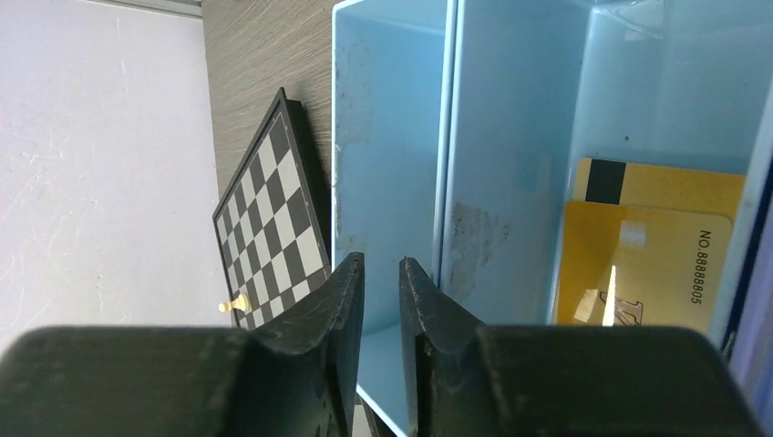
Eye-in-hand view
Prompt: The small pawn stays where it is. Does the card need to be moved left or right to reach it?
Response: left

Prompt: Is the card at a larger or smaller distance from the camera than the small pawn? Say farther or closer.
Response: closer

